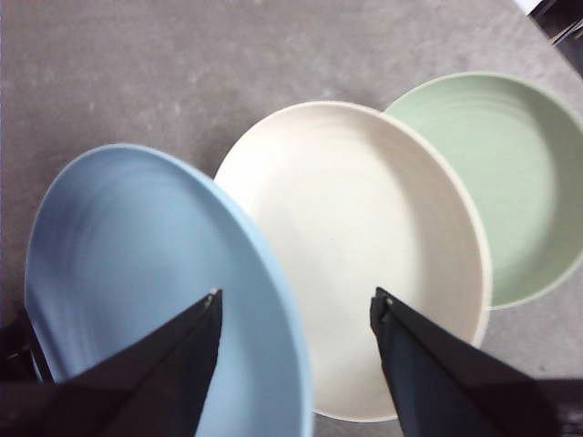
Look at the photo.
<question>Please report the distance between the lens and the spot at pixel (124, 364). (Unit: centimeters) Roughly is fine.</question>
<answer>About 9 centimeters from the camera.</answer>
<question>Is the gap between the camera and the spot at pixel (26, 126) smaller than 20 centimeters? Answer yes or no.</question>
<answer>no</answer>
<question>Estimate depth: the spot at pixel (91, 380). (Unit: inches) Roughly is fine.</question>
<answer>I'd estimate 3 inches.</answer>
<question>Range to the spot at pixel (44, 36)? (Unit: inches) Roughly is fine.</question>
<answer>Approximately 15 inches.</answer>
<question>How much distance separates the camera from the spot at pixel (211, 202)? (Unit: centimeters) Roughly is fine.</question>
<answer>Close to 18 centimeters.</answer>
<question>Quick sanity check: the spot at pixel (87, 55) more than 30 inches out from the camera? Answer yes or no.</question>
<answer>no</answer>
